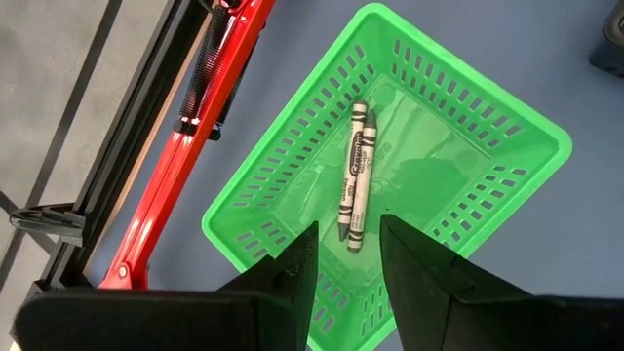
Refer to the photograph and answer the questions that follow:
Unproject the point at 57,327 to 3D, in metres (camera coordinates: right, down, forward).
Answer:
(-0.030, 0.017, 0.037)

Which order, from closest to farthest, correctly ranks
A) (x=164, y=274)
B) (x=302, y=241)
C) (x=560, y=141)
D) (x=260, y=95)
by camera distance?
(x=302, y=241), (x=560, y=141), (x=260, y=95), (x=164, y=274)

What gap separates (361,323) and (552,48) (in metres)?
0.191

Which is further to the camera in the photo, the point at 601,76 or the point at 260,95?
the point at 260,95

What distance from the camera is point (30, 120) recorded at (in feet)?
5.267

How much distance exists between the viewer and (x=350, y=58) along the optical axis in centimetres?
17.0

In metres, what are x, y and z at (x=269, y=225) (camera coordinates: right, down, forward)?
(-0.031, 0.032, 0.217)

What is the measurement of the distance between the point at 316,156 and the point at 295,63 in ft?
0.226

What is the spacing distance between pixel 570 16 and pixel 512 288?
19.2cm

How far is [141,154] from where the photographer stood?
26.5 cm

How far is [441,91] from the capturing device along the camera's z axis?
16.7 centimetres

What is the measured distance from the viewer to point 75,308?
0.117ft

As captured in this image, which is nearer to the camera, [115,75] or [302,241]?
[302,241]

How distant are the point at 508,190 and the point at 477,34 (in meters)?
0.105

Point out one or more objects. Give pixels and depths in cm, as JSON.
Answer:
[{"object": "green basket", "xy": [468, 185], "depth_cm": 18.9}]

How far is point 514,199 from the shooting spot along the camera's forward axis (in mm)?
133

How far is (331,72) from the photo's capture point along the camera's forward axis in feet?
0.546

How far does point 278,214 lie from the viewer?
226 mm
